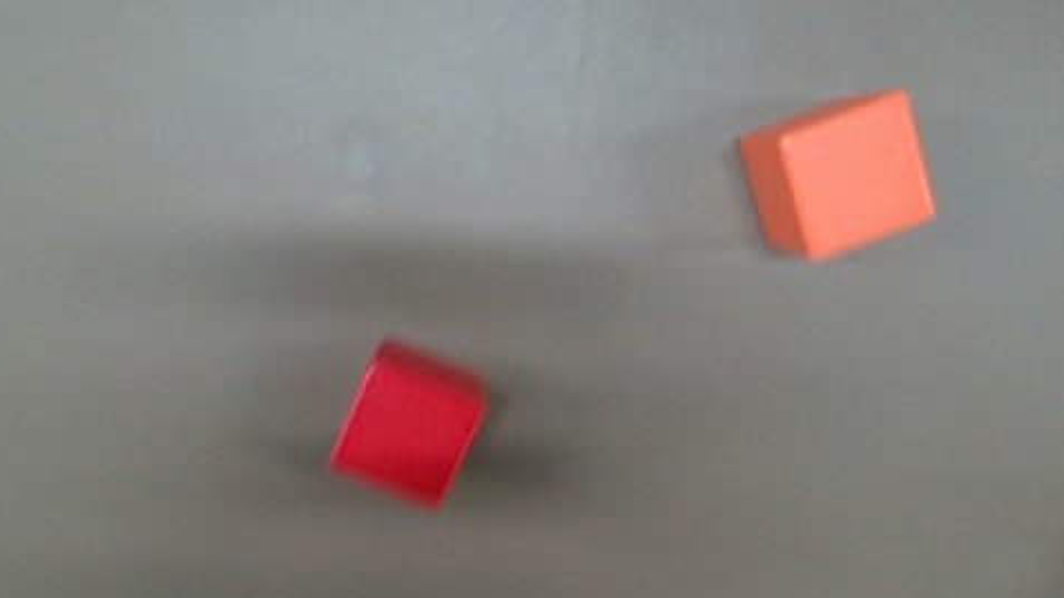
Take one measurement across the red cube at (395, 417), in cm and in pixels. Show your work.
Real size ~ 4.8 cm
Edges: (356, 401), (467, 447)
Apparent size = sqrt((467 - 356)**2 + (447 - 401)**2) = 120 px
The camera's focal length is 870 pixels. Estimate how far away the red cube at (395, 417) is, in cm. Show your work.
Distance from the camera = focal length * real size / apparent size = 870 * 4.8 / 120 = 34.8 cm
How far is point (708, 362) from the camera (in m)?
0.378
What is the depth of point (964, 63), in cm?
34.3
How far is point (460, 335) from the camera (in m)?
0.376
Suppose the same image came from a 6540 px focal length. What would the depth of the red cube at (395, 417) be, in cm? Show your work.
Distance from the camera = focal length * real size / apparent size = 6540 * 4.8 / 120 = 261.6 cm
